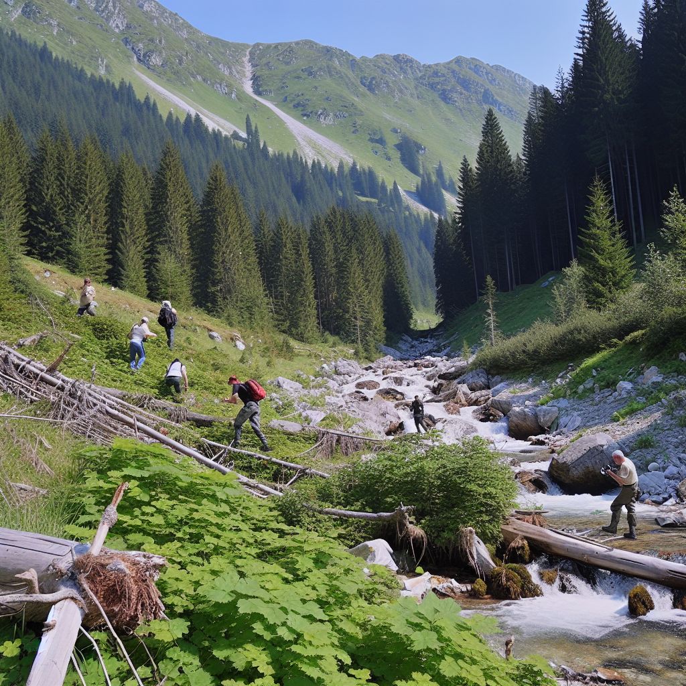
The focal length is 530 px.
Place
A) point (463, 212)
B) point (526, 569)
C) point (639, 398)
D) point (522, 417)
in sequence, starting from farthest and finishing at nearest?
point (463, 212) > point (522, 417) > point (639, 398) > point (526, 569)

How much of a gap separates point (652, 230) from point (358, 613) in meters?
50.8

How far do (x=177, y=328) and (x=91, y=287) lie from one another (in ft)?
43.3

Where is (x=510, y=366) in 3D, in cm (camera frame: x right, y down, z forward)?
(1025, 146, 3238)

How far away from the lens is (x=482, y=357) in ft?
116

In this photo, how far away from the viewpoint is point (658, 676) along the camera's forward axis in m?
6.47

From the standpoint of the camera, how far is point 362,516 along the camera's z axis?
30.4 ft

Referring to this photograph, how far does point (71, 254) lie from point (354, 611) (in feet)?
153

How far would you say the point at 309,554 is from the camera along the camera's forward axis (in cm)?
600

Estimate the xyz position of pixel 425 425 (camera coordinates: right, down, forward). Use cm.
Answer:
(380, 377, 2427)

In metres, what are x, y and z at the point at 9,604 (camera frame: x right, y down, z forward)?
(-2.22, 1.74, 3.52)

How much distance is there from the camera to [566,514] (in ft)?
45.1

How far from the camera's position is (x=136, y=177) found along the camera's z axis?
56.2 metres

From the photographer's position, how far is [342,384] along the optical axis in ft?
132

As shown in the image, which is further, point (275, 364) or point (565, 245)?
point (565, 245)

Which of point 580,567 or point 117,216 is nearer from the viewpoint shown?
point 580,567

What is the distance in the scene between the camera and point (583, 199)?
5484cm

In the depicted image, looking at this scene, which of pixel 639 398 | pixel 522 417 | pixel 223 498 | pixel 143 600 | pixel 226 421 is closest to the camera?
pixel 143 600

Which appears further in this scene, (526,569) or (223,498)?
(526,569)

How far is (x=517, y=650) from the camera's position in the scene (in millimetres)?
7051

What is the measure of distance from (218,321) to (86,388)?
3567cm

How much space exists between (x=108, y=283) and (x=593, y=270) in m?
39.0

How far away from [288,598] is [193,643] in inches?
30.6
